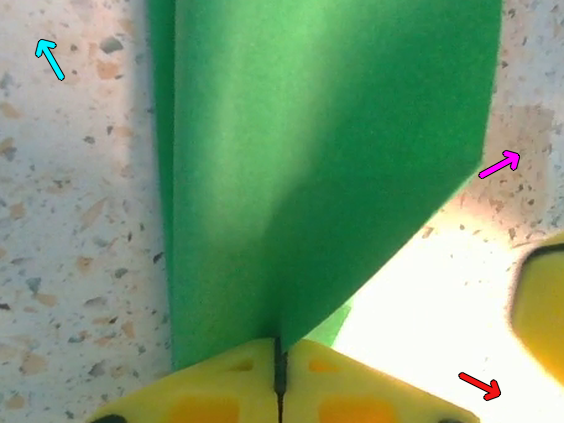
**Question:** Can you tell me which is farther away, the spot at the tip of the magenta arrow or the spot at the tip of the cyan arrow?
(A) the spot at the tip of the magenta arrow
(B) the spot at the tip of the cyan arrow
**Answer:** A

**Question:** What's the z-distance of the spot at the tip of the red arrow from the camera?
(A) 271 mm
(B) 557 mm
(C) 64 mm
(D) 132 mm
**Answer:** D

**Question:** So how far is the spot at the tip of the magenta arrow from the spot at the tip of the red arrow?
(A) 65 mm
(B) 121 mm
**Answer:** A

